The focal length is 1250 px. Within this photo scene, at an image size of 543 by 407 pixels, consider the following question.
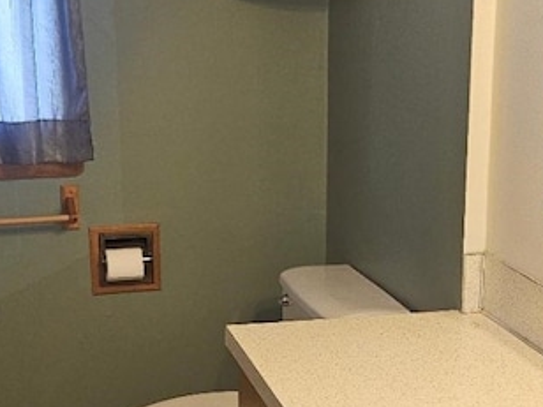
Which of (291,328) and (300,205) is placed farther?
(300,205)

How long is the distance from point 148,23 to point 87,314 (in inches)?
33.1

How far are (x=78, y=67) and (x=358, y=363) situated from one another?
1.38 m

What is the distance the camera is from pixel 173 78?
350cm

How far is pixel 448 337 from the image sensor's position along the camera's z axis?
8.18ft

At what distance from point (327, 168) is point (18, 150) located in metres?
0.88

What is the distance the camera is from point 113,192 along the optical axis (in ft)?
11.5

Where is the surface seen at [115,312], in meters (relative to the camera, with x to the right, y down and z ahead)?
(-0.45, 0.32, 3.59)

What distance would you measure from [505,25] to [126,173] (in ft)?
4.42

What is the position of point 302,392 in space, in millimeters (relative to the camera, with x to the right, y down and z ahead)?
(54, 331, 2190)

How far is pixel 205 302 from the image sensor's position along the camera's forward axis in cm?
365

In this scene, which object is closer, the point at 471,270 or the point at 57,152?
the point at 471,270

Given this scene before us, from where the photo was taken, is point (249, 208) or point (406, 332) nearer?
point (406, 332)

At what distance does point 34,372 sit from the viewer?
357cm

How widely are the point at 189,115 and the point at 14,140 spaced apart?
50cm

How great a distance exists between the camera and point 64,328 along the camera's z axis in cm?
357

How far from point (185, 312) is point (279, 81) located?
0.72 m

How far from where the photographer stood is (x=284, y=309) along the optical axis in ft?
10.8

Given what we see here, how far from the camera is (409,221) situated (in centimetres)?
292

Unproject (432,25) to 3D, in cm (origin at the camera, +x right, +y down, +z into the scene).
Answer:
(35, -38, 274)

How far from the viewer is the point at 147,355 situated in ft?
12.0
